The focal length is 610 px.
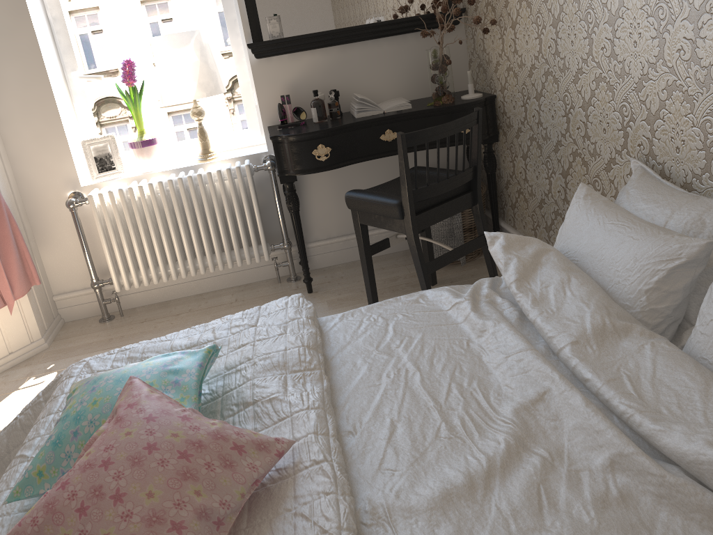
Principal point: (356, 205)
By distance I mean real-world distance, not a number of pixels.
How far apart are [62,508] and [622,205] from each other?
1.49 meters

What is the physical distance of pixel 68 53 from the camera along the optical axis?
3.15 meters

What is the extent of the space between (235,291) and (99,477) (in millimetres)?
2328

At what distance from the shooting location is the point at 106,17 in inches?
124

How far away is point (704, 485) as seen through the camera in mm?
961

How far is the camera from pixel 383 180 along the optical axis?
3.35m

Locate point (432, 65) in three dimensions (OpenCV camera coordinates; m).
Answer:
(0.37, -0.68, 2.97)

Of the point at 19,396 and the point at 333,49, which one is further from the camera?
the point at 333,49

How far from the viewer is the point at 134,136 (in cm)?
331

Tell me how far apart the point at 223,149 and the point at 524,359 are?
2467 millimetres

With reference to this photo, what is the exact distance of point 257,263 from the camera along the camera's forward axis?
3340 millimetres

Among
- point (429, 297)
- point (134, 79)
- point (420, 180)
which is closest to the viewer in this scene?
point (429, 297)

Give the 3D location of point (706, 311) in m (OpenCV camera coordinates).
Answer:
(0.69, 0.21, 1.21)

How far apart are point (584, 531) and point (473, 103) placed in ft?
7.21

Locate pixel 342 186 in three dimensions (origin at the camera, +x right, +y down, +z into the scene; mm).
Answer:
(-77, -104, 3317)

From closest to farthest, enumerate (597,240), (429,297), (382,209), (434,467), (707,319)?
1. (434,467)
2. (707,319)
3. (597,240)
4. (429,297)
5. (382,209)

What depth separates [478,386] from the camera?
1318 millimetres

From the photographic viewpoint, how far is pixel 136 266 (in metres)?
3.12

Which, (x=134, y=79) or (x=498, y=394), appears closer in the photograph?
(x=498, y=394)

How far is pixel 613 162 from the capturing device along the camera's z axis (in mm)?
2055

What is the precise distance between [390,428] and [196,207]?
2.06 meters

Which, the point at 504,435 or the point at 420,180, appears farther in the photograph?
the point at 420,180

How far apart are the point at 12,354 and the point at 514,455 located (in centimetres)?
259
